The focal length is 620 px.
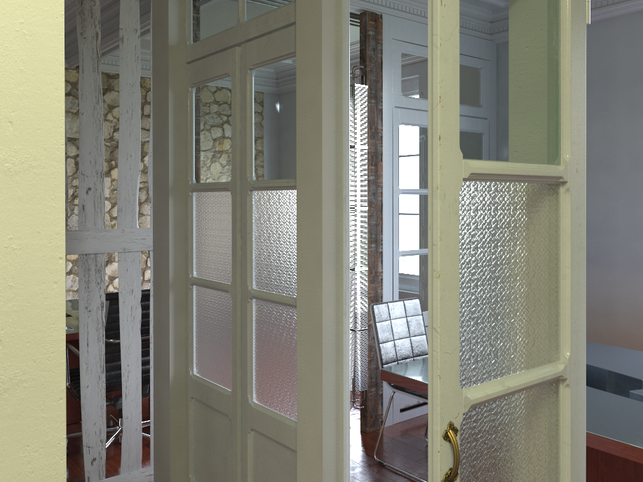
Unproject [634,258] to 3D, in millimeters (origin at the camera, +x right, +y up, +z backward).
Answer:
(2082, -116, -4190)

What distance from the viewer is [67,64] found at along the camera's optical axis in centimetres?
561

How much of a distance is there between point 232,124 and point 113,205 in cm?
385

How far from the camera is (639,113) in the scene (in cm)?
411

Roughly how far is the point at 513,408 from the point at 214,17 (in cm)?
207

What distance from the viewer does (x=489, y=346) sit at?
4.05 ft

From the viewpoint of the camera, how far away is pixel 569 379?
140 centimetres

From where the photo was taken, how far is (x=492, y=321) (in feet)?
4.06

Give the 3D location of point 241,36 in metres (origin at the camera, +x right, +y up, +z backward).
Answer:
(-0.32, 0.83, -2.46)

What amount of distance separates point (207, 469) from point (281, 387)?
767 millimetres

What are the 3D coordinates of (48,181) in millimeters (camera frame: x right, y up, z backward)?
(-268, 59, -600)

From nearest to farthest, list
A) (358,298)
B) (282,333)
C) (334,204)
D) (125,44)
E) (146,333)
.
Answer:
(334,204) → (282,333) → (125,44) → (146,333) → (358,298)

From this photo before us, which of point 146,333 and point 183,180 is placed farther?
point 146,333

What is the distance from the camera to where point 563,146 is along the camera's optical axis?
53.9 inches

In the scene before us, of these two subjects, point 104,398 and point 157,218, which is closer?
point 157,218

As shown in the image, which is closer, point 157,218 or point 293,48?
point 293,48

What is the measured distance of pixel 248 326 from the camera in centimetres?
251

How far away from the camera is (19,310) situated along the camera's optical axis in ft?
1.94

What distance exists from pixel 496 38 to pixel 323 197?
883mm

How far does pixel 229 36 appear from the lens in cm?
253

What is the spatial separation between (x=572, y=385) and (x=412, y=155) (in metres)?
3.10

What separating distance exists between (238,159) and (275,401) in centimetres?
97

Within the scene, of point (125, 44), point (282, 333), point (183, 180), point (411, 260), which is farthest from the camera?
point (411, 260)
